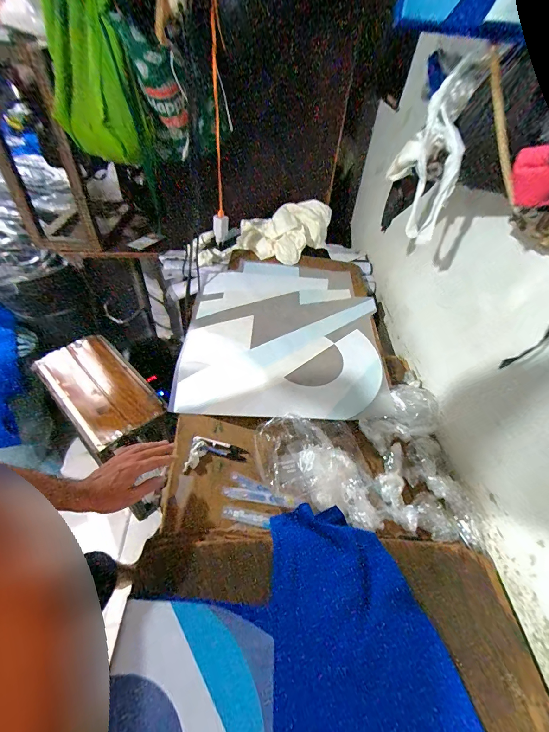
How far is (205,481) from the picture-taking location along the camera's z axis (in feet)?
2.144

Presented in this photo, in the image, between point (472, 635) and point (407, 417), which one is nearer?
point (472, 635)

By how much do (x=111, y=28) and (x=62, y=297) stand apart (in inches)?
38.84

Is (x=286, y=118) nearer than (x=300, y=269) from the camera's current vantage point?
Yes

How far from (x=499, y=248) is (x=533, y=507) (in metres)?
0.449

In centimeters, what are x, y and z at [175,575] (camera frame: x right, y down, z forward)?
(-15.8, 33.4, 51.7)

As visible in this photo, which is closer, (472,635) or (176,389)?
(472,635)

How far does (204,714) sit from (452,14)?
91.7 cm

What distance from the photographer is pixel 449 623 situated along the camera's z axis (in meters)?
0.532

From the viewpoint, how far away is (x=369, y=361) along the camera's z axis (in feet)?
2.748

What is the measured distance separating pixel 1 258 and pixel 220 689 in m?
1.440

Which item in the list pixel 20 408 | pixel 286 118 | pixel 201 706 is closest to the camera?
pixel 201 706

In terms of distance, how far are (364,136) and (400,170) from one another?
668 mm

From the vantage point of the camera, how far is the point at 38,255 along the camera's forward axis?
1.214 metres

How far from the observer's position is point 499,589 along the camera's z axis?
1.838 ft

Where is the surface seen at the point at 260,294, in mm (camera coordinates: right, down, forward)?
(-43, -215, 976)

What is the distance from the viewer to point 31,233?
3.980ft

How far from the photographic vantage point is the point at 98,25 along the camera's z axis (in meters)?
0.651

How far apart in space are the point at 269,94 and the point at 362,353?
2.256ft

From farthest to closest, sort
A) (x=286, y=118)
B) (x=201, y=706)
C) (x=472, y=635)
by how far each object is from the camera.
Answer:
1. (x=286, y=118)
2. (x=472, y=635)
3. (x=201, y=706)

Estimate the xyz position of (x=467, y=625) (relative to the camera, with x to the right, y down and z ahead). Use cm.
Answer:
(31.3, 42.0, 52.6)

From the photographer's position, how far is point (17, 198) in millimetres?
1489

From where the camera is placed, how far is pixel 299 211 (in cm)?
118.1
